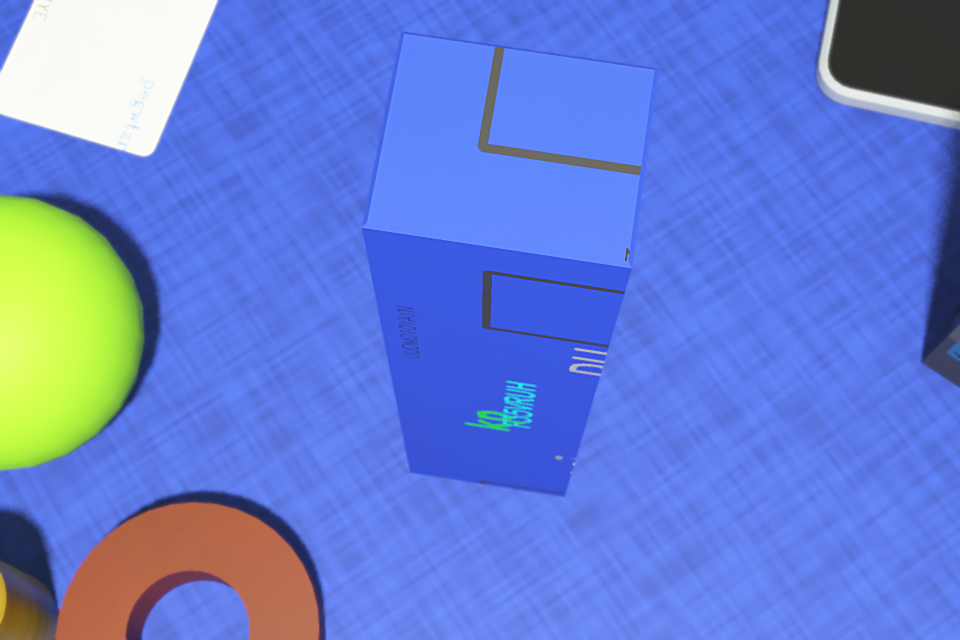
Operator: Figure out whether pixel (930, 405) or the box at (503, 249) is nearer the camera.
Robot: The box at (503, 249)
Operator: Figure out whether pixel (721, 632) or pixel (584, 385) is nearer the camera.
Robot: Pixel (584, 385)
Operator: Estimate how far the box at (503, 249) lies from pixel (721, 632) in the physical scene. (in metres) No need to be exact.
Robot: 0.20m
Operator: Can you tell how far pixel (210, 242) is from the camera in metres? No need to be exact.
Robot: 0.43m
Operator: Is pixel (38, 117) less than 0.21m from the camera?
Robot: No
Operator: Pixel (584, 385) is how far from pixel (210, 242) in metres? No need to be exact.
Robot: 0.17m
Operator: what depth is pixel (129, 251) at
(in metres) No need to be exact.
Robot: 0.43m
